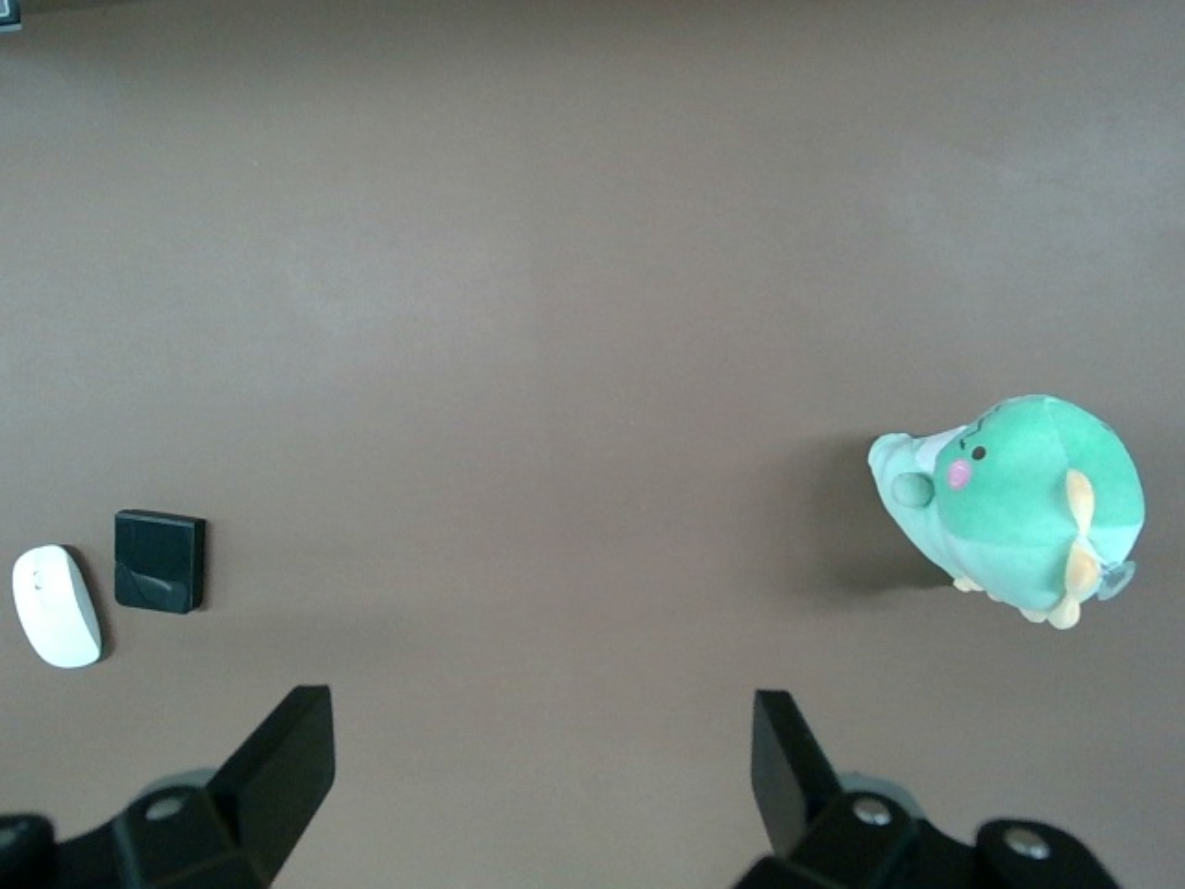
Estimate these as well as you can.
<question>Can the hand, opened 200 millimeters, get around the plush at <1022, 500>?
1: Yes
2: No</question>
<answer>1</answer>
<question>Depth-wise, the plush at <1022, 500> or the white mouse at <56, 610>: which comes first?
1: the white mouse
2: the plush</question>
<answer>2</answer>
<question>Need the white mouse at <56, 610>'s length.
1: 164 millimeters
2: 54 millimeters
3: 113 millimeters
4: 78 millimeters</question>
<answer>3</answer>
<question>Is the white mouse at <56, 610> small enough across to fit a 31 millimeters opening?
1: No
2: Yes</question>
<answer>1</answer>
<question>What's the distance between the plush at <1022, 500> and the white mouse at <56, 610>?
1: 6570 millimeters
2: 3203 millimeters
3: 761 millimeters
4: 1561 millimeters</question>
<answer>3</answer>
